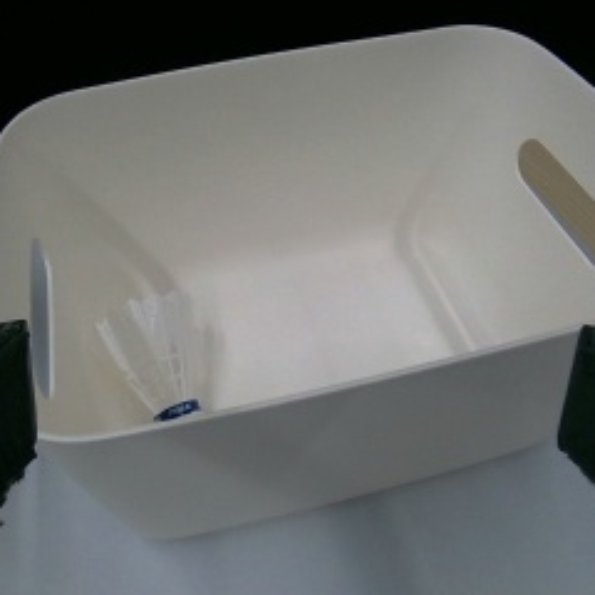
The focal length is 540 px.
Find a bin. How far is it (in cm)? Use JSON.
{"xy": [301, 159], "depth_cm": 32.3}
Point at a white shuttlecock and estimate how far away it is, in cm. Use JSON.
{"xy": [159, 348], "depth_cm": 29.3}
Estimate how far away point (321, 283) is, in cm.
36.9
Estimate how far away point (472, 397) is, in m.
0.19
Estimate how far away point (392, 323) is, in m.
0.35
